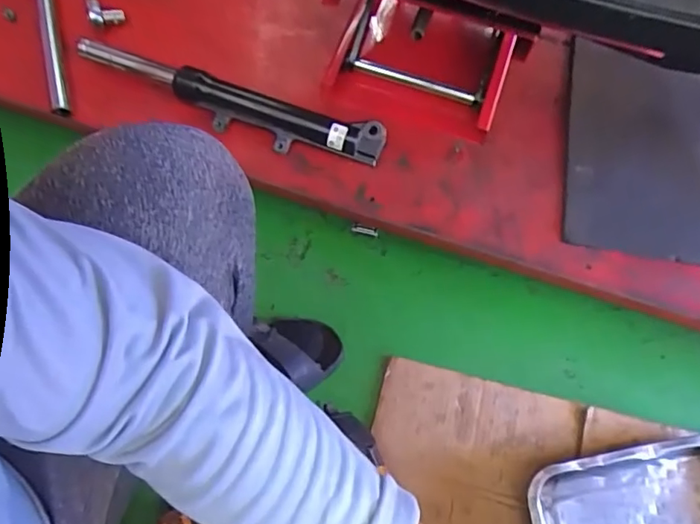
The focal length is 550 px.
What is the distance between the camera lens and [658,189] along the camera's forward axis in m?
0.720

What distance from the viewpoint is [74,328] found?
0.857 feet

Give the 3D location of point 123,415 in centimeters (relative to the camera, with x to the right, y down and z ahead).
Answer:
(-11.5, 7.8, 28.0)

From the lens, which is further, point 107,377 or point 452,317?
point 452,317

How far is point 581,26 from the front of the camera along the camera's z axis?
0.461m

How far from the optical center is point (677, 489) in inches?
28.06

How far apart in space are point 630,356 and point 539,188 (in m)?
0.285

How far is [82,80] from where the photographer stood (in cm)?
74.1

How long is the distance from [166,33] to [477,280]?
575mm

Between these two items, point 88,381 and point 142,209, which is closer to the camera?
point 88,381

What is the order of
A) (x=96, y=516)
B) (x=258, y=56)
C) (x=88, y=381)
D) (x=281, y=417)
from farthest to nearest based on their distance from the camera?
(x=258, y=56) > (x=96, y=516) > (x=281, y=417) > (x=88, y=381)

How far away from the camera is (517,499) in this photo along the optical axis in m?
0.709

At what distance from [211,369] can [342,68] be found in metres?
0.553

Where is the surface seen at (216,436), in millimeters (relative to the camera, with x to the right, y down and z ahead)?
(-70, 91, 288)

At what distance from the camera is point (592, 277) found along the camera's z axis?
68.2 centimetres

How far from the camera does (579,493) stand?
2.292ft

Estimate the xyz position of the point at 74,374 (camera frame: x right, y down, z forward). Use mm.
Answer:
(-131, 54, 263)

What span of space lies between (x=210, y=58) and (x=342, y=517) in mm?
684

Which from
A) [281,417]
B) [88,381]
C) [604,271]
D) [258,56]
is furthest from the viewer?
[258,56]

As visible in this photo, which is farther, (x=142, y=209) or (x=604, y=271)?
(x=604, y=271)

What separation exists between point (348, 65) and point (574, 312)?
1.561ft

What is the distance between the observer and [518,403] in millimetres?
747

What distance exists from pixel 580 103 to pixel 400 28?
342 millimetres
